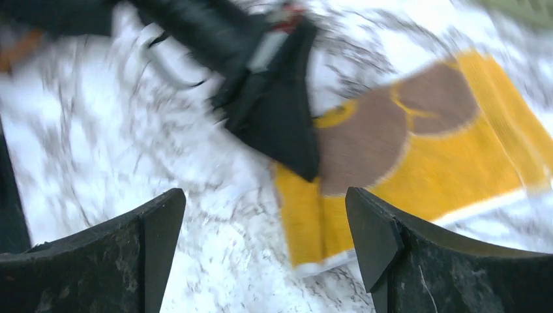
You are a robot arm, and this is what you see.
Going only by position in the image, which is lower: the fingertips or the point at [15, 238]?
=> The point at [15, 238].
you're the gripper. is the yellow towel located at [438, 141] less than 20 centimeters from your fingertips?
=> yes
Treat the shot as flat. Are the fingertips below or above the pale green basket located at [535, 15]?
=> Below.
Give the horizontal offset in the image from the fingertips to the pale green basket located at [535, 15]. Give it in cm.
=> 24.0 centimeters to the right.
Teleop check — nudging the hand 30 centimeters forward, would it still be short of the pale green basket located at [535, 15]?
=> no
